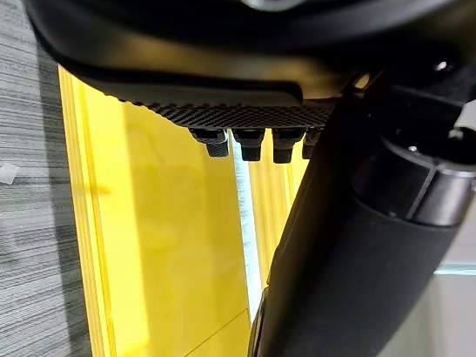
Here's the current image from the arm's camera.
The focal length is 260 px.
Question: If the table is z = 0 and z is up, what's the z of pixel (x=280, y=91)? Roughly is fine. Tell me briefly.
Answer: Relative to the table, the height of pixel (x=280, y=91) is 517 mm.

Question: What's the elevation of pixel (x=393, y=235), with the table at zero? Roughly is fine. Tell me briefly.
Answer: Relative to the table, the height of pixel (x=393, y=235) is 539 mm.

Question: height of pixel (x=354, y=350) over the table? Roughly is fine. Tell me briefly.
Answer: Measured up from the table, pixel (x=354, y=350) is at 524 mm.

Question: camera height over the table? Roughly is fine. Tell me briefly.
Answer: The camera is 549 mm above the table.

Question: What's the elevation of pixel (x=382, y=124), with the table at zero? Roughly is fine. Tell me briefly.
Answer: Measured up from the table, pixel (x=382, y=124) is at 540 mm.

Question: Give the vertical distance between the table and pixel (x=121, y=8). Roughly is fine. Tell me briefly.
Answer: Pixel (x=121, y=8) is 502 mm above the table.

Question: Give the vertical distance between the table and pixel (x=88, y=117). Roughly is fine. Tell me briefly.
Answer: Measured up from the table, pixel (x=88, y=117) is at 0 mm.

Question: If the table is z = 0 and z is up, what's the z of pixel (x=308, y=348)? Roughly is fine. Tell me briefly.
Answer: Measured up from the table, pixel (x=308, y=348) is at 511 mm.

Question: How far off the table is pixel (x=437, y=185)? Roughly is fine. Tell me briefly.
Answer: Relative to the table, the height of pixel (x=437, y=185) is 549 mm.

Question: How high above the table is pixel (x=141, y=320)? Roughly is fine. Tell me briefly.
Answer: Relative to the table, the height of pixel (x=141, y=320) is 0 mm.

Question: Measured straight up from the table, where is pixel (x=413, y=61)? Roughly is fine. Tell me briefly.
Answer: Pixel (x=413, y=61) is 547 mm above the table.

